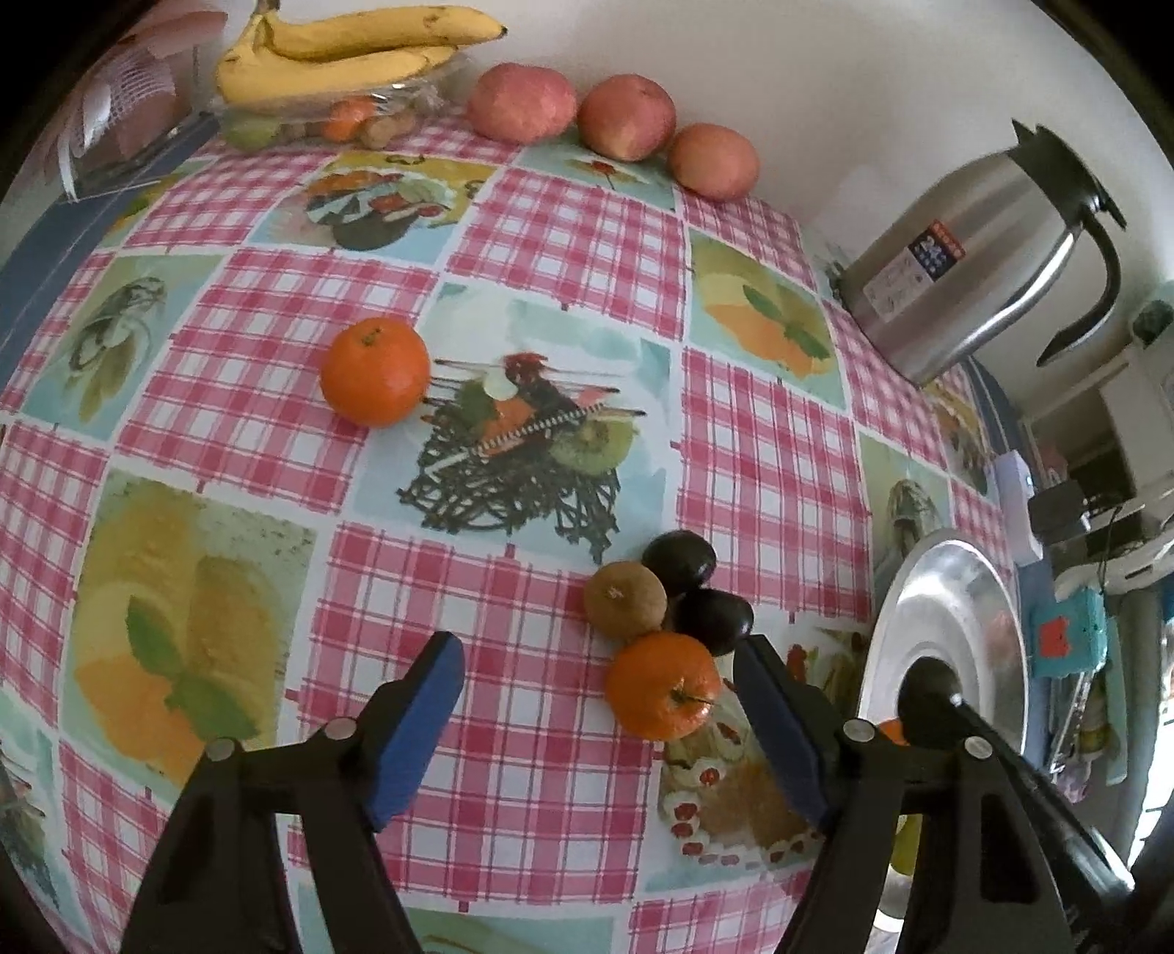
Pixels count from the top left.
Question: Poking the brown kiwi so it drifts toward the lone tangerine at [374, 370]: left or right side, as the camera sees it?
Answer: right

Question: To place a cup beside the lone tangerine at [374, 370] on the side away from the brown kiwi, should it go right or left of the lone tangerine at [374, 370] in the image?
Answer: left

